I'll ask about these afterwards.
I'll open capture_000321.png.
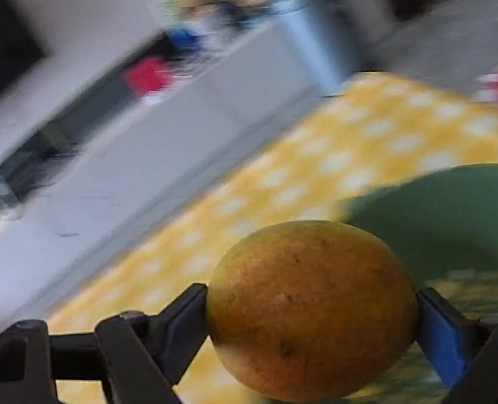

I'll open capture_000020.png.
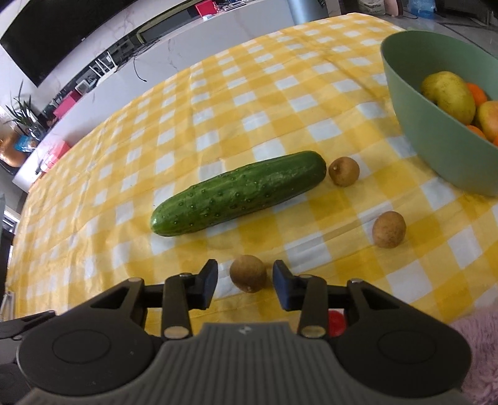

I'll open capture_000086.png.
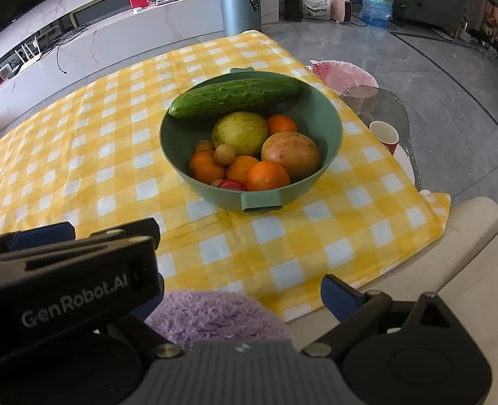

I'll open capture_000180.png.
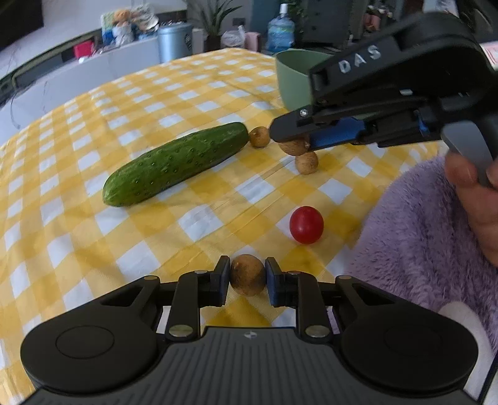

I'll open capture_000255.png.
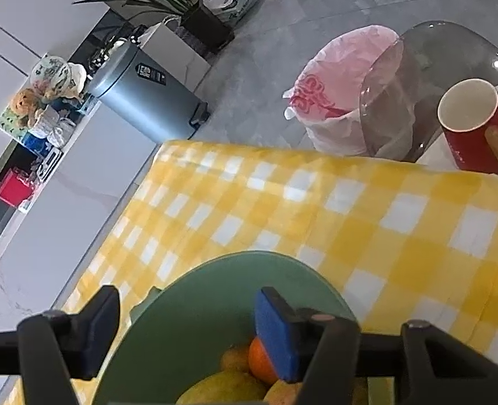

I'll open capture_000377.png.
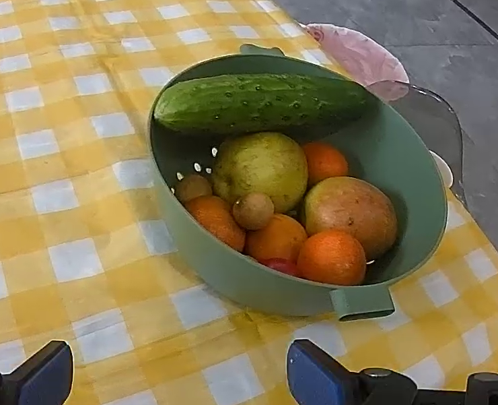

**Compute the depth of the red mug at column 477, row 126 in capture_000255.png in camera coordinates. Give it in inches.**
16.5 inches

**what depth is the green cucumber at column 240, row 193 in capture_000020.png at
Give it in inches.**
6.9 inches

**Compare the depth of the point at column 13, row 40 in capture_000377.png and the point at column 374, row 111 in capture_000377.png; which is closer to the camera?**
the point at column 374, row 111 in capture_000377.png

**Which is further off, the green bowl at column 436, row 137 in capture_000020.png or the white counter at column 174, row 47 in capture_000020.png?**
the white counter

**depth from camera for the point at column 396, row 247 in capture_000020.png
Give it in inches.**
5.6 inches

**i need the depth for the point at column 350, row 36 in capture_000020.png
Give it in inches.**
11.9 inches

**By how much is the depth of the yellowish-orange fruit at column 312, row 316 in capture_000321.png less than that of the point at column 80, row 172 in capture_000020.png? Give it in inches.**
10.9 inches

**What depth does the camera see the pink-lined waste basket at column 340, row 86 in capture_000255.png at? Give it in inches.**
31.6 inches

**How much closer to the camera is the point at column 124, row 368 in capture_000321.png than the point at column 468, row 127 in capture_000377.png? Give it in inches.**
49.9 inches

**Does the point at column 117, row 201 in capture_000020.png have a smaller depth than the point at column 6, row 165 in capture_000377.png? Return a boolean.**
true

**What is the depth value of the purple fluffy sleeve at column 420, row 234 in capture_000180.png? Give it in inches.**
4.6 inches

